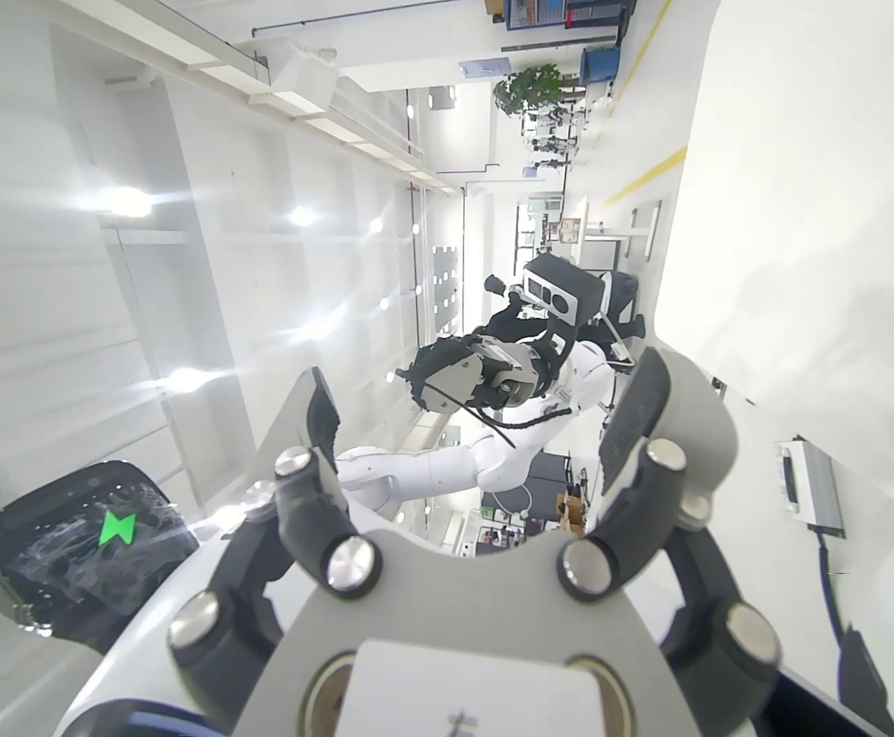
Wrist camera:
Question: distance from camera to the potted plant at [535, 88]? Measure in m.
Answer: 4.567

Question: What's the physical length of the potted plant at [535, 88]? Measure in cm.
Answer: 103.9

